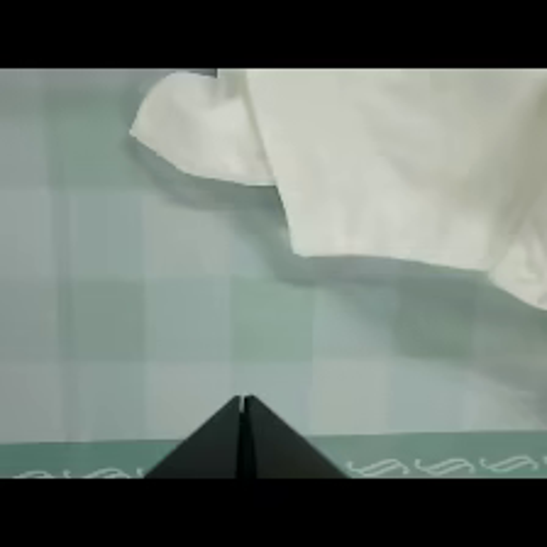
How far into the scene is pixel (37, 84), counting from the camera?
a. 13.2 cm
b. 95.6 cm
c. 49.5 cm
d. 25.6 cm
d
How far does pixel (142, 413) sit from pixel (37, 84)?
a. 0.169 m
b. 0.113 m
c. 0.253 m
a
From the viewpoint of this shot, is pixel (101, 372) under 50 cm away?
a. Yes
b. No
a
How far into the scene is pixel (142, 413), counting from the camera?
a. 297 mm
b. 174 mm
a
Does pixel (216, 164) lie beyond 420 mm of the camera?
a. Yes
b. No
b
